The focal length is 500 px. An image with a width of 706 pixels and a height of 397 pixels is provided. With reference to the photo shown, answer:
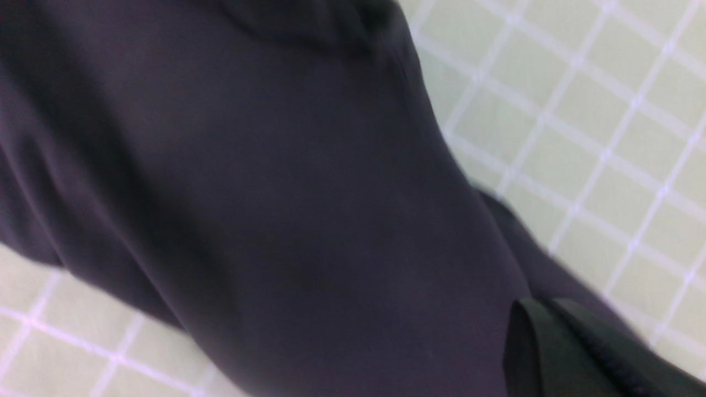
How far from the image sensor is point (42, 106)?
0.782 ft

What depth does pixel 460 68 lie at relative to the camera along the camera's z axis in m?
0.287

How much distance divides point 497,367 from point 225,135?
0.652ft

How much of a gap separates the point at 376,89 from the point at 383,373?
0.510 ft

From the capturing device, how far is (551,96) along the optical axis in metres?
0.300

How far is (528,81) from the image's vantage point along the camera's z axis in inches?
11.66

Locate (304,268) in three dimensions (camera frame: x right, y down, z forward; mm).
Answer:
(-31, 32, 265)

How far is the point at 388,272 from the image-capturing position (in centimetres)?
27.1

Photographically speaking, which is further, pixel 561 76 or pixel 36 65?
pixel 561 76

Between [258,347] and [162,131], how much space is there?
0.396 ft

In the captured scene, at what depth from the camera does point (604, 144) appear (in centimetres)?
30.9

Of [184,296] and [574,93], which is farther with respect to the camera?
[574,93]

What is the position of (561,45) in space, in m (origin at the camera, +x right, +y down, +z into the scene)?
(0.118, -0.096, 0.298)

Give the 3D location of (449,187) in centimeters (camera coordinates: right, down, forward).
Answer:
(4.8, -1.1, 27.7)

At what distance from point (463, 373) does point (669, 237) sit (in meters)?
0.163

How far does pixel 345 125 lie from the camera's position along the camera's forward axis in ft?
0.867

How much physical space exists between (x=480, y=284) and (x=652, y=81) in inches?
6.67

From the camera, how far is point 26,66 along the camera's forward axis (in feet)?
0.783

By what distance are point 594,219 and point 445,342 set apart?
0.401 ft

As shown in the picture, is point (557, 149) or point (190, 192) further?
point (557, 149)

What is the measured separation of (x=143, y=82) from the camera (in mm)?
246
